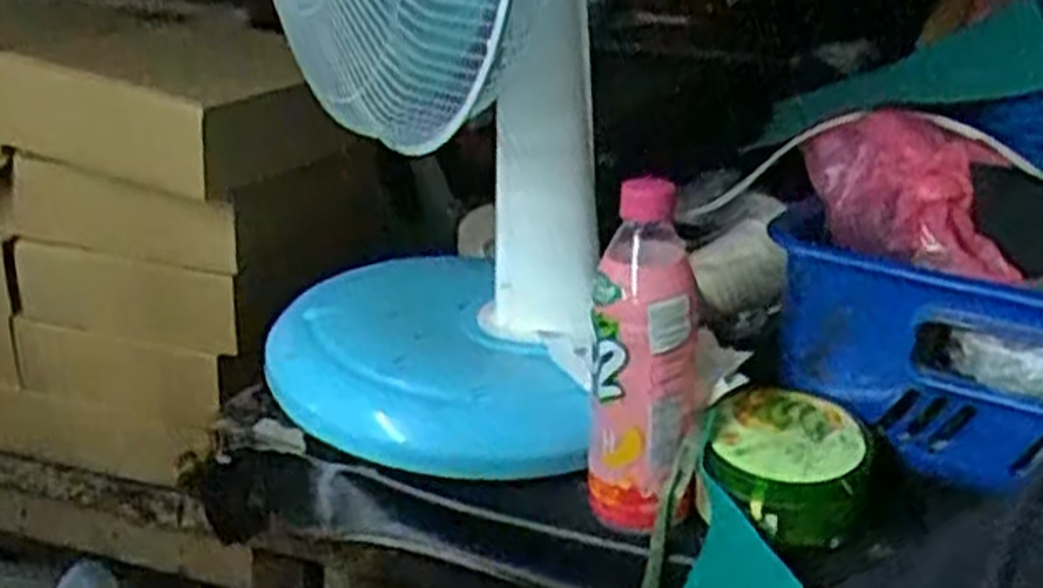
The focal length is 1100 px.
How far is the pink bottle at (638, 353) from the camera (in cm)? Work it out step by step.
Endpoints: (652, 177), (640, 534)
True span ≈ 20.9 cm
Apparent span = √((652 − 640)² + (534 − 177)²) = 357 px
Distance from the camera = focal length × true span ÷ apparent span = 1100 × 20.9 ÷ 357 = 64.4 cm
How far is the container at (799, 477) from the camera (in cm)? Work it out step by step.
Endpoints: (704, 462), (872, 462)
True span ≈ 10.1 cm
Apparent span = 872 − 704 = 168 px
Distance from the camera = focal length × true span ÷ apparent span = 1100 × 10.1 ÷ 168 = 66.1 cm
